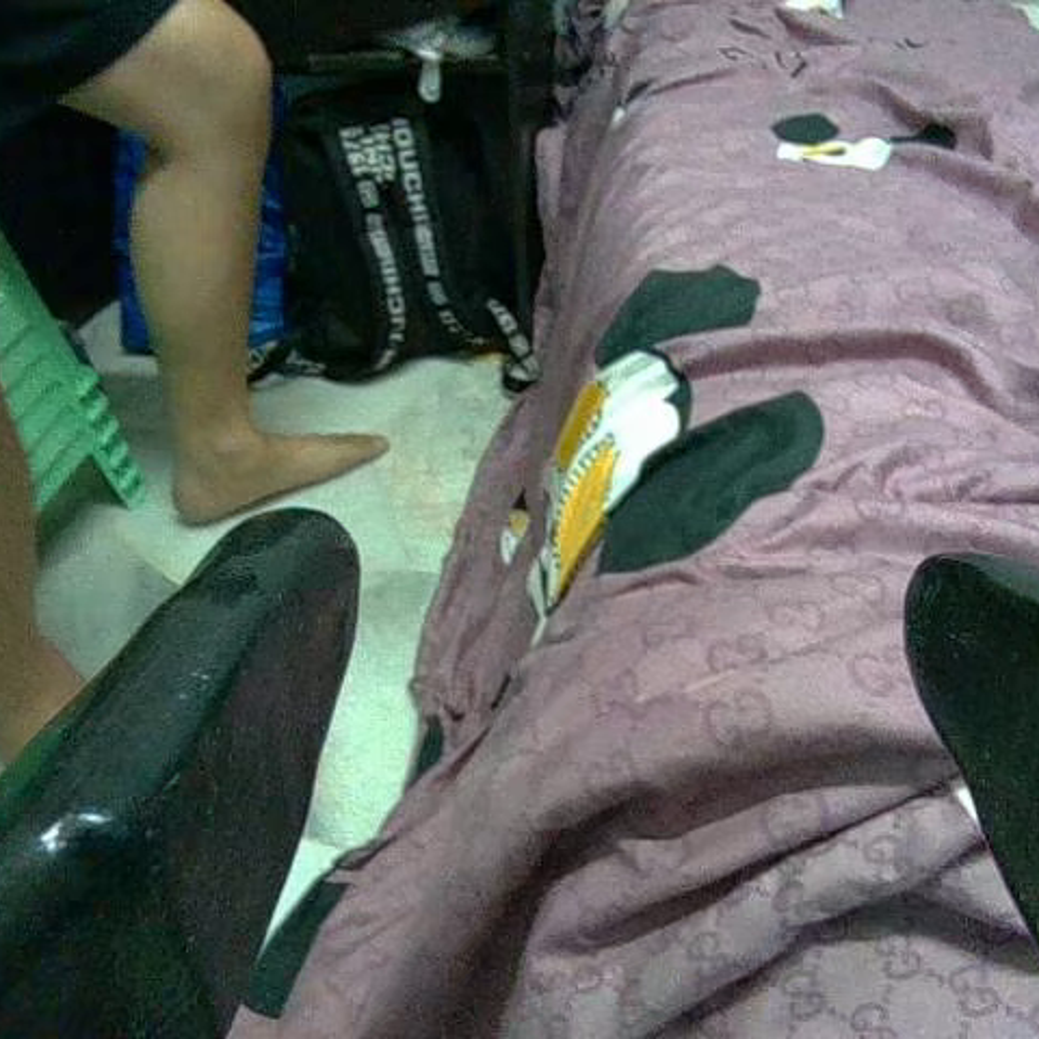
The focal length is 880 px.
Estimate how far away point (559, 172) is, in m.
1.124
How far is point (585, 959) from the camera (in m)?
0.221
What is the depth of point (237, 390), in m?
0.911
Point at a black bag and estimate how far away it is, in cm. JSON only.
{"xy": [397, 206], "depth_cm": 110.2}
